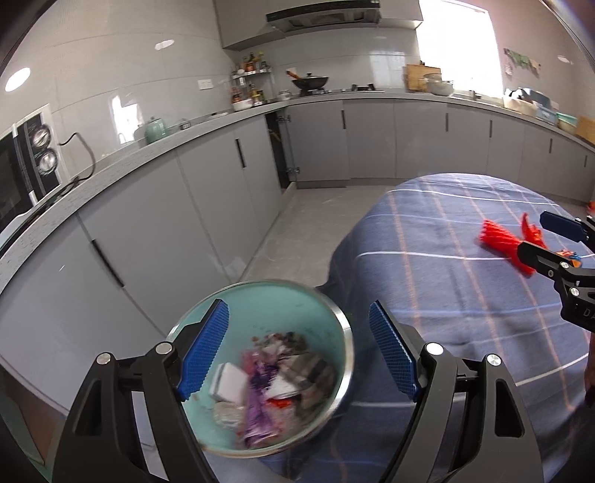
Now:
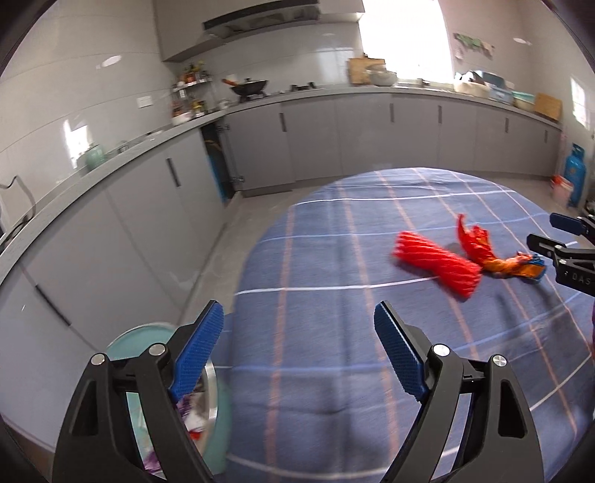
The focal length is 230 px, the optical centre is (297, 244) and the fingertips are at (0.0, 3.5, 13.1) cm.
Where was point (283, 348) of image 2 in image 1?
[416, 296]
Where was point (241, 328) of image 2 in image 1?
[376, 281]
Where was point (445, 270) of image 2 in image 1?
[516, 252]
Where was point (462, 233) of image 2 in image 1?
[526, 228]
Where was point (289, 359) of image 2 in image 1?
[423, 304]
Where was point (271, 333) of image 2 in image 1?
[404, 284]
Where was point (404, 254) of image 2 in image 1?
[487, 237]
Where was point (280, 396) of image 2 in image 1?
[422, 333]
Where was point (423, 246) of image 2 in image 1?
[501, 232]
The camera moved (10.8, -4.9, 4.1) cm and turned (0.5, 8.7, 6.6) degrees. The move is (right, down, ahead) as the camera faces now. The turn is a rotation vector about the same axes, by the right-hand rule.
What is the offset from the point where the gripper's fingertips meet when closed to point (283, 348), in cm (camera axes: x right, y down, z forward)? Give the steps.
Same point in image 1: (416, 296)
Lens distortion: too large to triangulate
Depth ≈ 18.7 cm
Right of the camera ≈ -1.3 cm
Down from the camera ≈ 9.1 cm
Offset = (right, down, depth) - fingertips = (-1.3, 9.1, 18.7) - (0.0, 3.5, 13.1) = (-1.3, 5.6, 5.6) cm
Between the fingers? no
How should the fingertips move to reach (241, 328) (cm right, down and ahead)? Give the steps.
Same point in image 1: (376, 281)
Lens distortion: too large to triangulate
Depth ≈ 21.2 cm
Right of the camera ≈ -5.6 cm
Down from the camera ≈ 8.3 cm
Offset = (right, down, depth) - fingertips = (-5.6, 8.3, 21.2) - (0.0, 3.5, 13.1) = (-5.6, 4.8, 8.1) cm
Between the fingers? no
